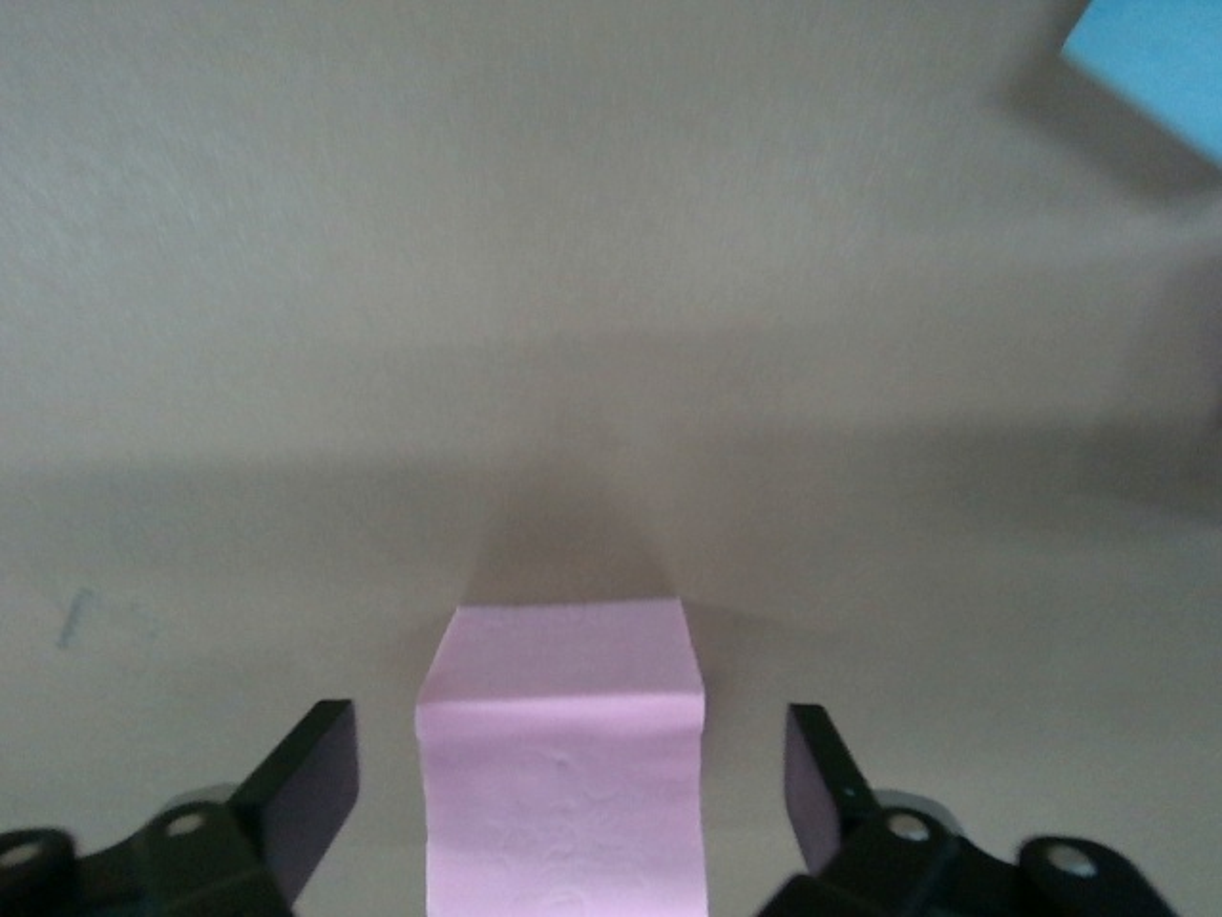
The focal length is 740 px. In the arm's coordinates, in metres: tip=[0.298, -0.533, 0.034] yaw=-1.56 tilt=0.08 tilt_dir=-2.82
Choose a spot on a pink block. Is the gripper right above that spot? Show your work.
Pink block: at (558, 711)
Going straight down, the gripper lands at: (570, 746)
Gap right in the image: about -0.002 m
Gap up in the image: about 0.015 m
Image right, in the arm's axes = (cos(yaw), sin(yaw)) = (cos(-1.56), sin(-1.56)) = (0.011, -1.000)
Image up, in the arm's axes = (-sin(yaw), cos(yaw)) = (1.000, 0.011)
Move = gap right * image right + gap up * image up = -0.002 * (0.011, -1.000) + 0.015 * (1.000, 0.011) = (0.015, 0.002) m
Goal = tip + move = (0.298, -0.533) + (0.015, 0.002) = (0.313, -0.531) m
Length of the move = sqrt(0.015^2 + 0.002^2) = 0.015 m
Lined up (within 0.02 m)? 0.015 < 0.02, so yes
